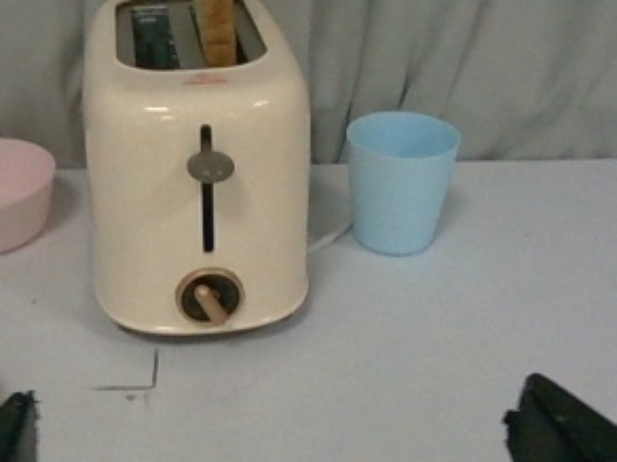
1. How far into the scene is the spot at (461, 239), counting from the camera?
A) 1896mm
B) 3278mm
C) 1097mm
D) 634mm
D
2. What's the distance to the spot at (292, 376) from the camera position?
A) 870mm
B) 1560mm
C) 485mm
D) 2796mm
C
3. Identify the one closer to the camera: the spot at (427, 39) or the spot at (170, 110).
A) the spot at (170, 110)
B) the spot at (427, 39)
A
